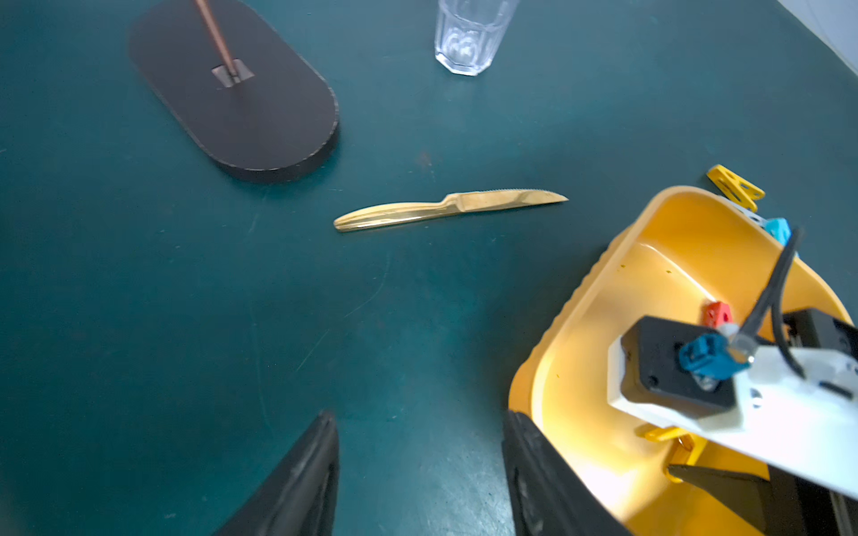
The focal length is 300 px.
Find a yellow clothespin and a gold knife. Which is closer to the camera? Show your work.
Yellow clothespin: pixel (734, 186), depth ≈ 31.4 cm
Gold knife: pixel (496, 199), depth ≈ 27.9 cm
Compare the depths: 27.9 < 31.4
Closer: gold knife
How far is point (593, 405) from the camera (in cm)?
22.7
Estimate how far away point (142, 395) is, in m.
0.191
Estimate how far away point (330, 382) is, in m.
0.209
